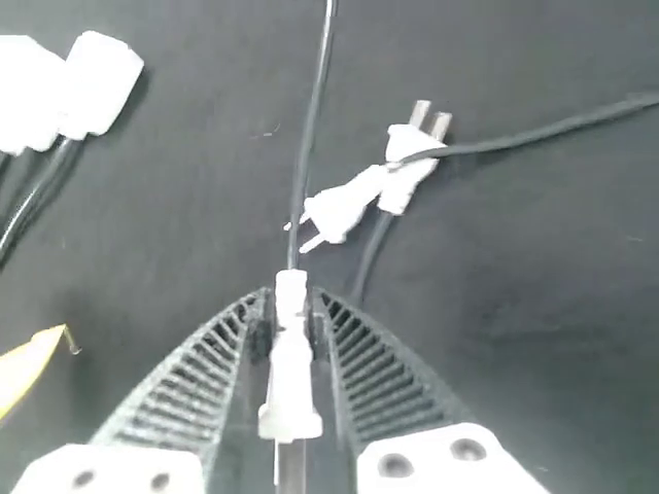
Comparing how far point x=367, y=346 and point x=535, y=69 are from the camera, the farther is point x=535, y=69.
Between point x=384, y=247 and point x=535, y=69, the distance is 11.1 centimetres.
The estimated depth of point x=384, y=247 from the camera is 21.8 centimetres.
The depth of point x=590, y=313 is 19.3 centimetres.
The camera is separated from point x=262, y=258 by 22.9 centimetres.
